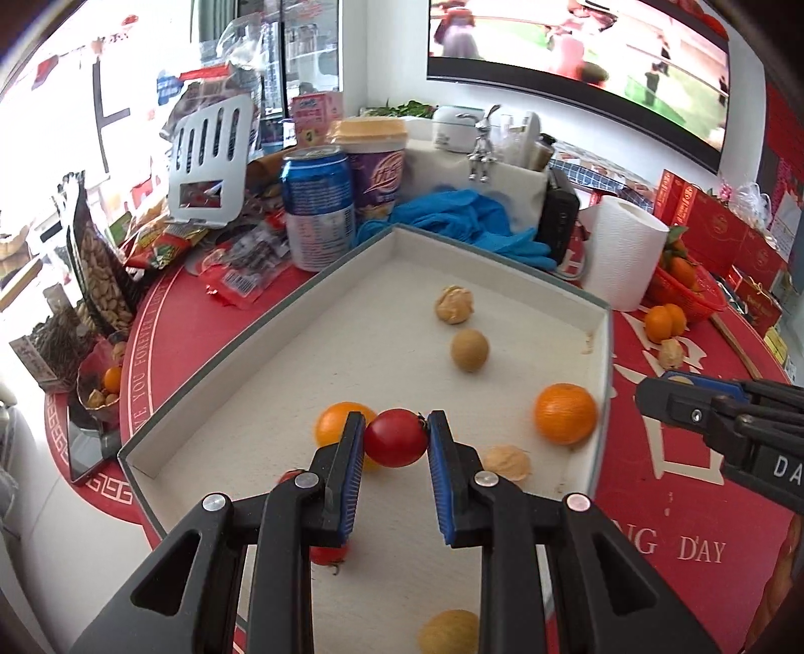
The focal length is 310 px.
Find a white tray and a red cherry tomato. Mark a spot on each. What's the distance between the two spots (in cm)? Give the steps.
White tray: pixel (358, 334), depth ≈ 21.8 cm
Red cherry tomato: pixel (395, 439), depth ≈ 10.6 cm
Offset in the image plane ≈ 4.8 cm
Depth offset = 21.8 - 10.6 = 11.2 cm
Total distance = √(offset in the image plane² + depth offset²) = √(4.8² + 11.2²) = 12.2 cm
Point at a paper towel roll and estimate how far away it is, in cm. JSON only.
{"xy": [626, 244], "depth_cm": 21.1}
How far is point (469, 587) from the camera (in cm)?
10.6
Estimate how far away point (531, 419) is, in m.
0.171
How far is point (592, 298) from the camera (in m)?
0.209
